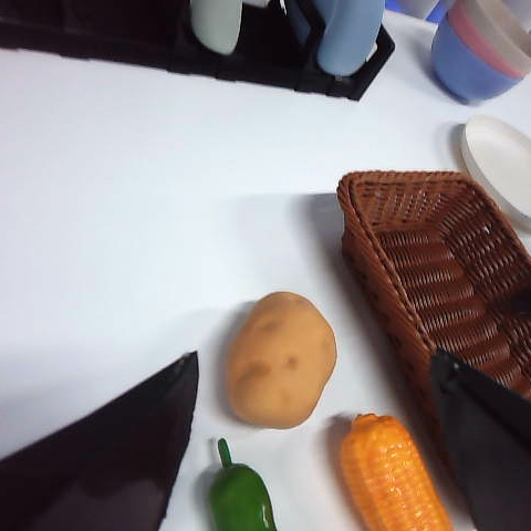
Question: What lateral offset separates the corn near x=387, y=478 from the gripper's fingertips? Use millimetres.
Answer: It's 41 mm right.

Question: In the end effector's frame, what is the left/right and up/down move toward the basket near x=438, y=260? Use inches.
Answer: Aligning the claw with the basket near x=438, y=260 in gripper coordinates takes 4.7 in right and 3.7 in down.

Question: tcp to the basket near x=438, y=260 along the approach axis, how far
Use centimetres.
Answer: Around 34.4 cm to go.

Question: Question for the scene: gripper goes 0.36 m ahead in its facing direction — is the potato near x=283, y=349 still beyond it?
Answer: no

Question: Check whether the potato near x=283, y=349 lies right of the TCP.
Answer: no

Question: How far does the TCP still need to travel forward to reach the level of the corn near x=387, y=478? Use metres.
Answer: Around 0.113 m forward.

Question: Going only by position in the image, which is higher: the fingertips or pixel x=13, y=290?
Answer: In the image, pixel x=13, y=290 appears higher than the fingertips.

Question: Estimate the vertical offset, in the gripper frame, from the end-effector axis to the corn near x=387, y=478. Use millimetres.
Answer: For the arm to point straight at the corn near x=387, y=478, its up/down shift in gripper coordinates is 143 mm down.

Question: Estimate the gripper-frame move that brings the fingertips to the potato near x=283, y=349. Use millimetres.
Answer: It's 19 mm left, 80 mm down and 150 mm forward.

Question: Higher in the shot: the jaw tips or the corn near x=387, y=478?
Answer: In the shot, the jaw tips appear higher than the corn near x=387, y=478.

